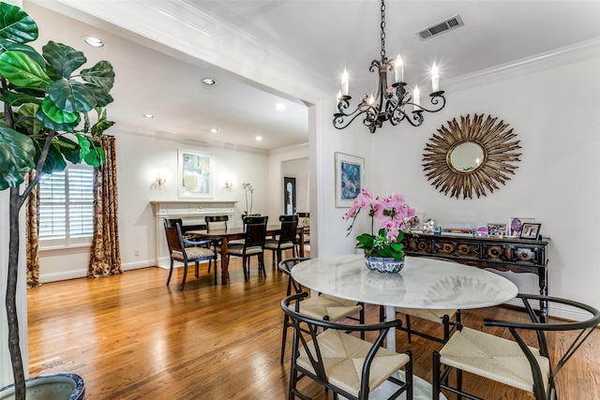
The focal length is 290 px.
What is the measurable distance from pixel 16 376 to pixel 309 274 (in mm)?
1312

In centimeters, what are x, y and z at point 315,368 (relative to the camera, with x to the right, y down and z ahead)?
(7, 74, 127)

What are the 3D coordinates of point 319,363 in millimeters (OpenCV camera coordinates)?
(83, 706, 1254)

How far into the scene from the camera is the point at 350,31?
8.31 ft

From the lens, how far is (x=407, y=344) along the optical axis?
2.42 m

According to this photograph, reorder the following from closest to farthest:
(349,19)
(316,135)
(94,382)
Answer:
(94,382), (349,19), (316,135)

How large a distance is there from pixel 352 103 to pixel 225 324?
311cm

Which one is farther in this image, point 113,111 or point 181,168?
point 181,168

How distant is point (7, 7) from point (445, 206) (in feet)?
13.1

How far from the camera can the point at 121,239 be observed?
5.27 metres

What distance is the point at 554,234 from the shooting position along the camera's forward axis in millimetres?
2990

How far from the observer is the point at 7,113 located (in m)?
1.09

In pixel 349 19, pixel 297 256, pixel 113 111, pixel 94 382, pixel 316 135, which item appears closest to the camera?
pixel 94 382

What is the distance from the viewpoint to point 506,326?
1231 mm

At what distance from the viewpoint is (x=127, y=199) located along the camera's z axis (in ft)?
17.6

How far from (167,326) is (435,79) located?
311 centimetres

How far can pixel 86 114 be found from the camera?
1.16 m

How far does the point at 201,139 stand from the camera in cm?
641

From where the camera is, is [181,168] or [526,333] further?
[181,168]

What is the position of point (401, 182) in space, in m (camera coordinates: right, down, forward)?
(1.41, -0.25, 4.05)

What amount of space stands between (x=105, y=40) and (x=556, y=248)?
4751mm

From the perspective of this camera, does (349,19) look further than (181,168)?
No

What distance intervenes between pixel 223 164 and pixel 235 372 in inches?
215
